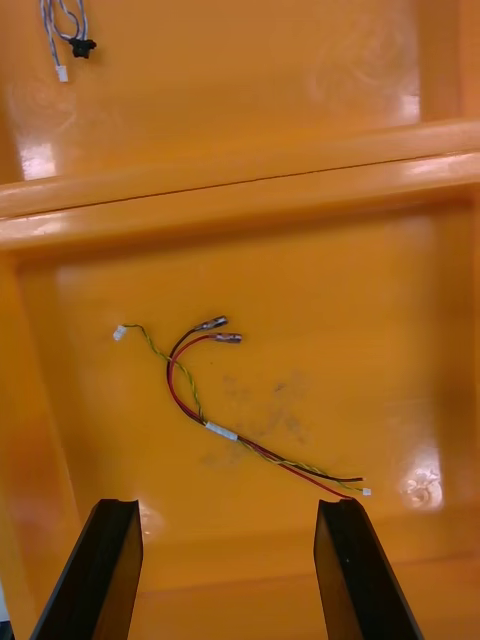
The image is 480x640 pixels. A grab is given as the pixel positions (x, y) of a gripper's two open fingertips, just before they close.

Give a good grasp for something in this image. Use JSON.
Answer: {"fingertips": [[71, 79], [83, 19]]}

